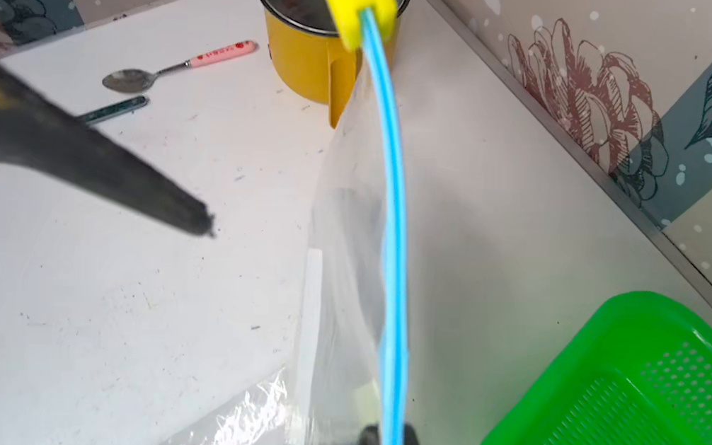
**Tell me how far into the scene the spot at pixel (632, 263) sits, measured from the camera. Use centimetres. Round it. Return JSON.**
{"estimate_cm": 52}

**Depth to the spot at pixel (662, 240), please. Use centimetres. Round it. Return JSON.**
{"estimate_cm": 56}

**What's the distance from my viewpoint to the spot at pixel (616, 9)? Use centimetres. Round it. Return JSON.**
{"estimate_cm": 49}

**Please give distance of the spot at pixel (609, 78) from the spot at pixel (537, 284). Use centimetres. Round it. Return JSON.**
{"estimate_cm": 25}

**Is the spot at pixel (665, 58) at a shallower depth than the spot at pixel (642, 223)? Return JSON.**
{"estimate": true}

**How far apart, point to point, are the spot at pixel (662, 240) and the spot at pixel (616, 9)? Use centimetres. Round it. Return JSON.**
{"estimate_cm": 26}

